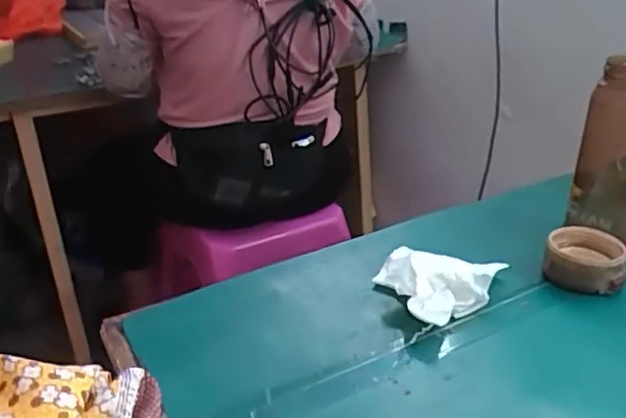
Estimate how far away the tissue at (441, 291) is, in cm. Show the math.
Edge pixels: (372, 279), (489, 298)
True size ≈ 10.7 cm
Size in the image = √((489 − 372)² + (298 − 279)²) = 119 px
Focal length ≈ 620 px
Depth = focal length × true size ÷ size in the image = 620 × 10.7 ÷ 119 = 55.7 cm
